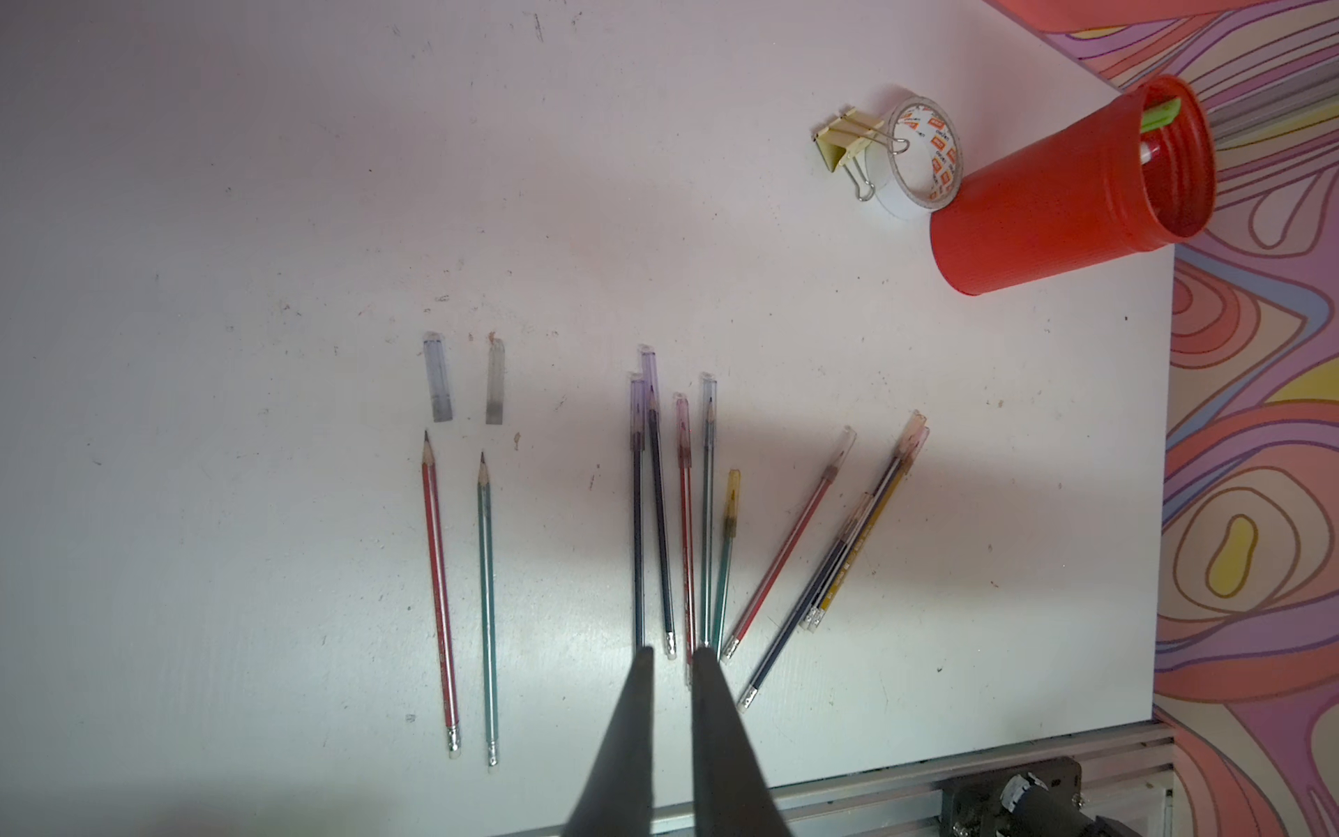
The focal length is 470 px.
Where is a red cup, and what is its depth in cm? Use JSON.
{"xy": [1062, 207], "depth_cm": 34.7}
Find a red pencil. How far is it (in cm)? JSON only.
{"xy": [429, 463], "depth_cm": 28.3}
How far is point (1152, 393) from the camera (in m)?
0.581
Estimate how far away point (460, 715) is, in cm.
29.1
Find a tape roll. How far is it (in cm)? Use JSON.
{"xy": [918, 176], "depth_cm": 43.9}
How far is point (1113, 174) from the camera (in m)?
0.316
